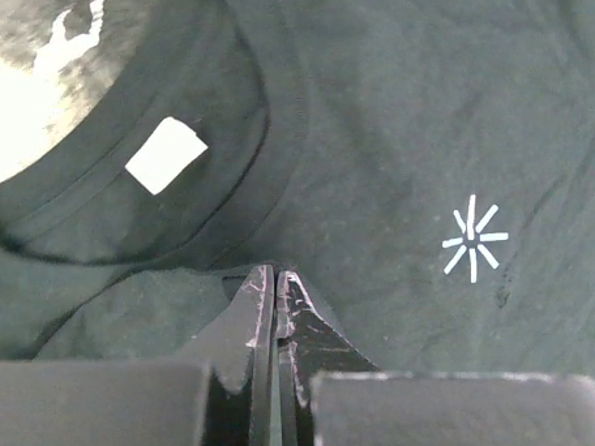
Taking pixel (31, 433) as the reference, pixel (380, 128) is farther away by 10 in.
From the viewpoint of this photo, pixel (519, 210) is 13 in away.
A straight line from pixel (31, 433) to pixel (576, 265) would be 16 in long.
